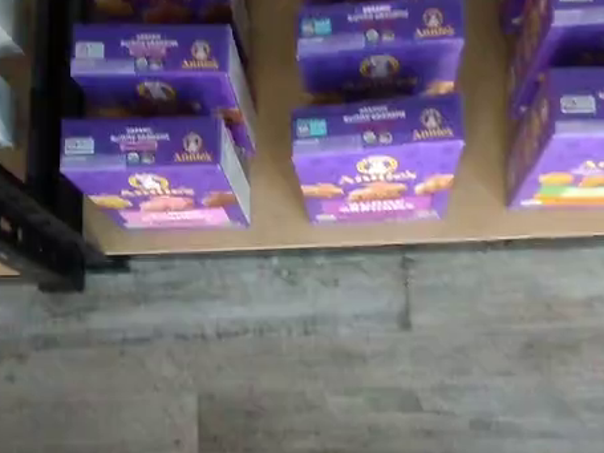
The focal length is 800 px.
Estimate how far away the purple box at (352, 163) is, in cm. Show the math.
Physical span ≈ 13.6 cm
Endpoints: (295, 168), (459, 155)
Span in pixels = √((459 − 295)² + (168 − 155)²) = 165 px
Depth = focal length × physical span ÷ span in pixels = 800 × 13.6 ÷ 165 = 65.9 cm
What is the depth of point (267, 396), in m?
0.882
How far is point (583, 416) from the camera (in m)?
0.835
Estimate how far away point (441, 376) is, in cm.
86.2
